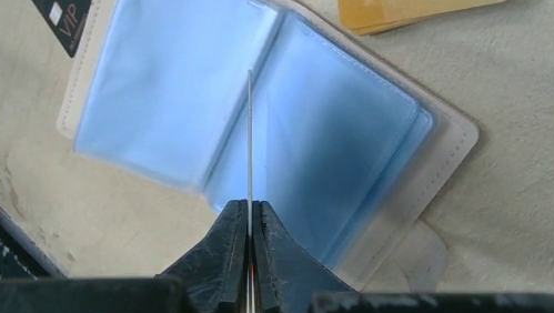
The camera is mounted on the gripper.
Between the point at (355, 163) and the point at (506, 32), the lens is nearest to the point at (506, 32).
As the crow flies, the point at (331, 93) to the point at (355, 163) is 2.7 cm.
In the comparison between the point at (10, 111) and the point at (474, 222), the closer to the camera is the point at (474, 222).
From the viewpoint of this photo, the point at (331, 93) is 17.5 cm away.
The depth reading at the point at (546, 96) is 14.6 cm.
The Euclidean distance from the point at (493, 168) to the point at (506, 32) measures 4.3 cm.
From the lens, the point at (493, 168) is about 15.9 cm away.
